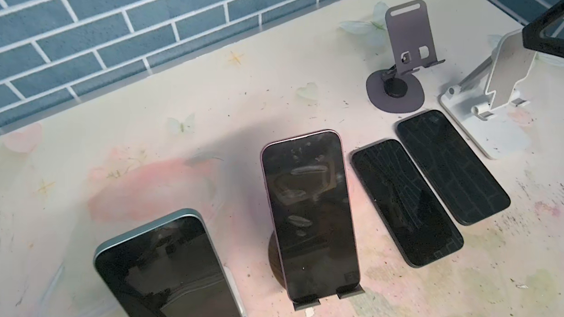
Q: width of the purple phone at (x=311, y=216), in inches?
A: Somewhere near 2.7 inches.
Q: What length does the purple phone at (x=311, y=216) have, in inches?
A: Somewhere around 5.7 inches.
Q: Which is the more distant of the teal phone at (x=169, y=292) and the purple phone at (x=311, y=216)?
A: The purple phone is further away.
